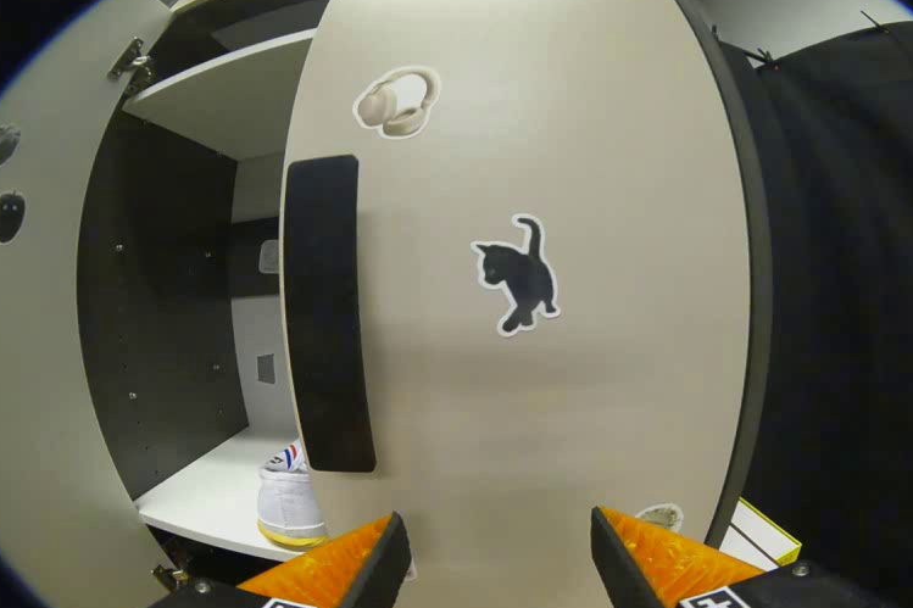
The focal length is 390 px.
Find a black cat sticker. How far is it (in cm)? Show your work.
Position in the image: (518, 277)
Edge pixels: (482, 283), (552, 266)
Size in pixels = sqrt((552 - 482)**2 + (283 - 266)**2) = 72 px
Real size ~ 3.7 cm
Distance from the camera = focal length * real size / size in pixels = 390 * 3.7 / 72 = 20.0 cm
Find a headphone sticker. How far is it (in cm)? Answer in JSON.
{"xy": [397, 102], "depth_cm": 17.3}
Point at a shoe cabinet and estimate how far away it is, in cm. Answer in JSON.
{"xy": [177, 277], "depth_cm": 38.4}
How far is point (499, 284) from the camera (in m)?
0.19
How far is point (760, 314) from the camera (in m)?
0.20
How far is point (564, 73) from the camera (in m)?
0.17
